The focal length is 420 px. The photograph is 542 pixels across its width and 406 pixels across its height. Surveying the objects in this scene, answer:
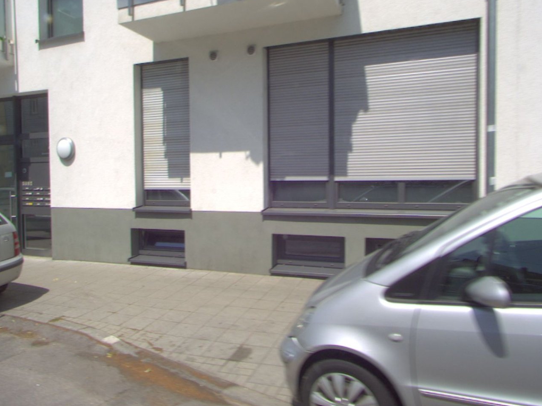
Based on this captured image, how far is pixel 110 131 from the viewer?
23.6 ft

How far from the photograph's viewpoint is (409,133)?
5700 mm

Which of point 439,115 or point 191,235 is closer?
point 439,115

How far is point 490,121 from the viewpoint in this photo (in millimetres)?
5077

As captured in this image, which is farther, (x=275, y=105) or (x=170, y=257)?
(x=170, y=257)

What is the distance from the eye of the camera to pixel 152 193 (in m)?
7.41

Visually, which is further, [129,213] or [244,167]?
[129,213]

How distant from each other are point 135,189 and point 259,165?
2298 mm

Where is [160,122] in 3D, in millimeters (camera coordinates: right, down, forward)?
(-1896, -1319, 7031)

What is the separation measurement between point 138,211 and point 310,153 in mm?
3067

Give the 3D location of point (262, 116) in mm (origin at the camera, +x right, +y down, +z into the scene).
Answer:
(-135, -1249, 6218)

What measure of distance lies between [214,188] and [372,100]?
2684 mm

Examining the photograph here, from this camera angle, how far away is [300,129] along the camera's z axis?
6.20 m

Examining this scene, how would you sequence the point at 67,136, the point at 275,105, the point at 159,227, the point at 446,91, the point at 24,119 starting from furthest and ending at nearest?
the point at 24,119 > the point at 67,136 > the point at 159,227 > the point at 275,105 > the point at 446,91

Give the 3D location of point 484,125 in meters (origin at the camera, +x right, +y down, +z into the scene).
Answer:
(2.64, -0.93, 5.24)

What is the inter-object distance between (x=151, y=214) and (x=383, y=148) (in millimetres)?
3840

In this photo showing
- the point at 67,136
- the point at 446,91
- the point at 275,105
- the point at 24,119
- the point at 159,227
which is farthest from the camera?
the point at 24,119

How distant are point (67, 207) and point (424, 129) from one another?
622cm

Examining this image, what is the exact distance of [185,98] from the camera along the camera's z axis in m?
6.87

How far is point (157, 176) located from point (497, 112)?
203 inches

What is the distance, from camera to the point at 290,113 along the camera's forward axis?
20.6 feet

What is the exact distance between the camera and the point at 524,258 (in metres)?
3.16

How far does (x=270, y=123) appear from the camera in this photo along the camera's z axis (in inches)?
250
